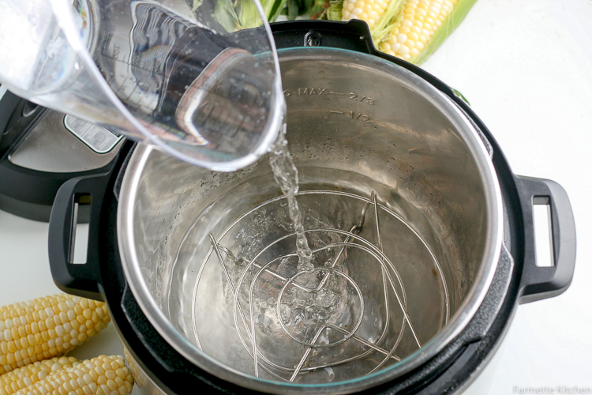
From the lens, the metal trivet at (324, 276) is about 52.1 centimeters away.
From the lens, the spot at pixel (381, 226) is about 52.2 centimeters away.
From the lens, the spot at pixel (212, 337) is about 47.9 centimeters away.
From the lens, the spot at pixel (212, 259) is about 51.5 centimeters away.
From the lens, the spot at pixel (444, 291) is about 47.7 centimeters away.
